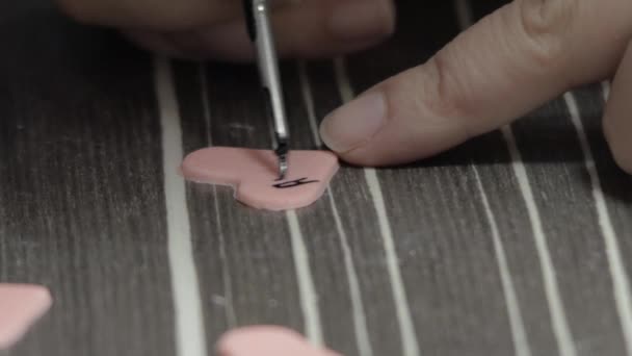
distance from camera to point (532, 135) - 302 mm
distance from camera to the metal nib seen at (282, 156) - 289 mm
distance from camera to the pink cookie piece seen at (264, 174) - 288 mm
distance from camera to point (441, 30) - 341 mm
